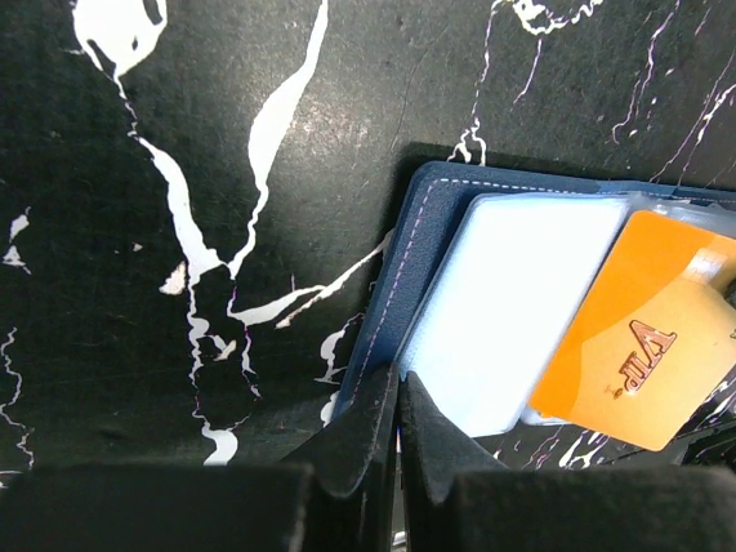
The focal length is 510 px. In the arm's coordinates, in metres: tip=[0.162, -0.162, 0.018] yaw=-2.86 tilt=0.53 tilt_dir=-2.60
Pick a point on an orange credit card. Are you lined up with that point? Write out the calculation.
Orange credit card: at (654, 335)
Where the gripper would land: (390, 367)
Offset right in the image: about 0.086 m
Offset up in the image: about -0.005 m (measured in the arm's xy plane; from this camera angle, the point appears above the landing spot)
Image right, in the arm's axes = (cos(yaw), sin(yaw)) = (cos(-2.86), sin(-2.86)) = (-0.961, -0.278)
Image up, in the arm's axes = (-sin(yaw), cos(yaw)) = (0.278, -0.961)
Move = offset right * image right + offset up * image up = 0.086 * (-0.961, -0.278) + (-0.005) * (0.278, -0.961) = (-0.084, -0.019) m
New position = tip + move = (0.162, -0.162) + (-0.084, -0.019) = (0.078, -0.181) m
Distance to move = sqrt((-0.084)^2 + (-0.019)^2) = 0.086 m
Lined up (within 0.02 m)? 0.086 >= 0.02, so no
